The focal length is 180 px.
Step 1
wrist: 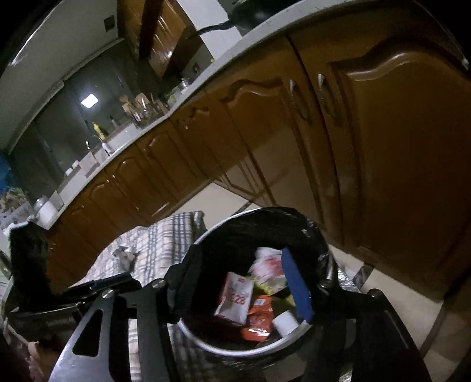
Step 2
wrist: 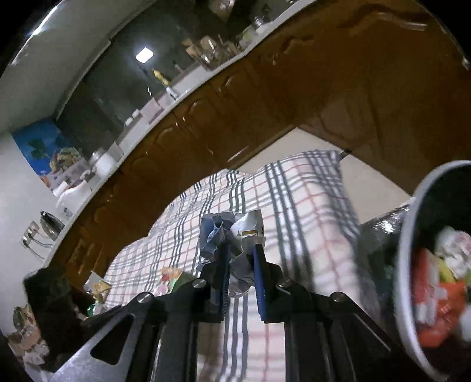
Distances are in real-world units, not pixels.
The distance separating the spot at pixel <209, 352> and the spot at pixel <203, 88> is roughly 1446 mm.
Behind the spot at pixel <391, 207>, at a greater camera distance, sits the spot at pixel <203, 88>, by 597 mm.
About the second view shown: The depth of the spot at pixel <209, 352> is 158 mm.
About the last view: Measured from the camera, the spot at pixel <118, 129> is 1734 mm away.
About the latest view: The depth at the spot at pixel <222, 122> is 1318 mm.
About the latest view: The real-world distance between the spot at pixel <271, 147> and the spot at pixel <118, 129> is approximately 1817 mm.
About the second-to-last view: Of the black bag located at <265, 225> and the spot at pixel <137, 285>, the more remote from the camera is the black bag located at <265, 225>.
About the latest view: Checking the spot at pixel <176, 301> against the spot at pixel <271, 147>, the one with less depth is the spot at pixel <176, 301>.
